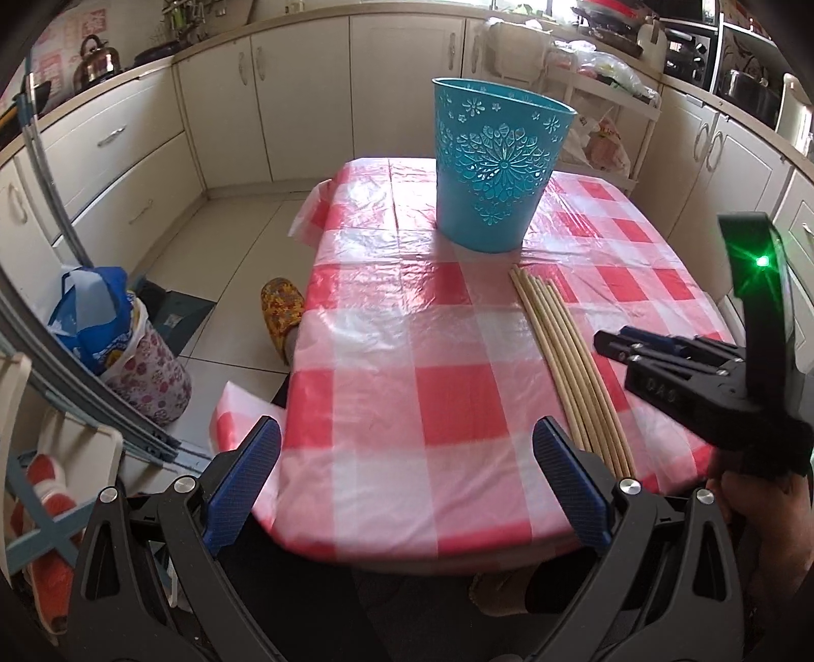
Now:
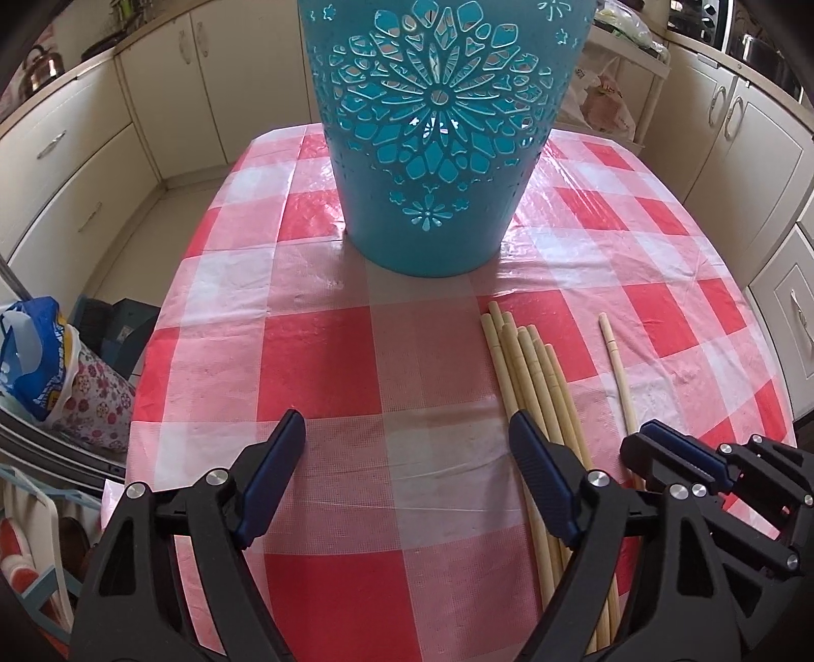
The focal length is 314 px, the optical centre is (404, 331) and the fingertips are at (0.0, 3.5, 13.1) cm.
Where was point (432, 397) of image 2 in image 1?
[495, 301]
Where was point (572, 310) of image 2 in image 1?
[563, 273]
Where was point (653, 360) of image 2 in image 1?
[614, 302]
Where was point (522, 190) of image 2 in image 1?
[535, 209]
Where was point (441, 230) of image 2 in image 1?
[496, 226]
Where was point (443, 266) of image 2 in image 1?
[493, 246]
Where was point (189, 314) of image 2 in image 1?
[345, 258]
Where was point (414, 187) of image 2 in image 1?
[487, 202]
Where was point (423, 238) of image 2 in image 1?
[486, 229]
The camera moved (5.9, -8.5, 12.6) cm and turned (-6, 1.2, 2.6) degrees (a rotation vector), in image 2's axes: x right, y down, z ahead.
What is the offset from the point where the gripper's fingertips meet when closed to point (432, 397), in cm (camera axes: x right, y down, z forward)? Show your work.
Same point in image 1: (495, 301)
Lens distortion: small
With the camera's turn undone = (495, 301) rotated by (6, -1.2, -2.6) degrees = (487, 264)
Parallax in y = 264 - 397 = -133 px
Pixels from centre = 264 - 331 = -67 px
Depth = (focal length · move down - pixels from centre · move ahead) / parallax = (314 · (-8.5) - (-67) · 12.6) / (-133) = (-2669 - (-844.2)) / (-133) = -1824.8 / (-133) = 13.7 cm
Right of the camera = (x - centre x) · depth / focal length = (432 - 404) · 13.7 / 314 = 1.2 cm
Down from the camera = (y - centre y) · depth / focal length = (397 - 331) · 13.7 / 314 = 2.9 cm
From the fingertips = (right, down, depth) - fingertips = (1.2, 2.9, 13.7) - (0.0, 3.5, 13.1) = (1.2, -0.6, 0.6) cm
Between the fingers? maybe
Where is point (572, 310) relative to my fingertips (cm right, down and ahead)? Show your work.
Same point in image 1: (563, 273)
Lens distortion: too large to triangulate
Depth ≈ 16.1 cm
Right of the camera ≈ 9.5 cm
Down from the camera ≈ -1.2 cm
From the fingertips = (right, down, depth) - fingertips = (9.5, -1.2, 16.1) - (0.0, 3.5, 13.1) = (9.5, -4.7, 3.0) cm
Between the fingers? no
